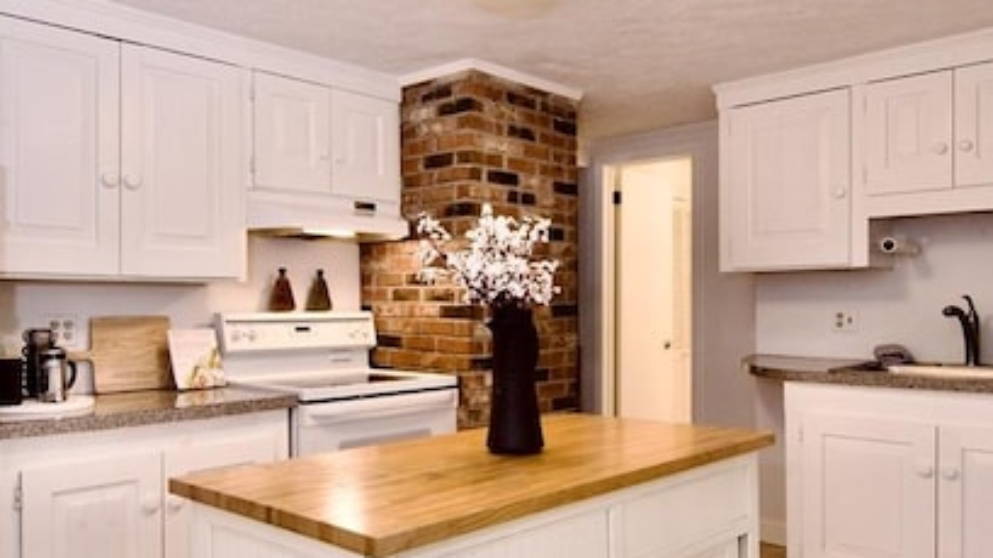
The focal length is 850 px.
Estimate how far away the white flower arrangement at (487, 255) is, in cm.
183.9
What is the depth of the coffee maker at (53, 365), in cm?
280.3
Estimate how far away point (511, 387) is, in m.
1.91
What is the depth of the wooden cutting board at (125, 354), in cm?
317.0
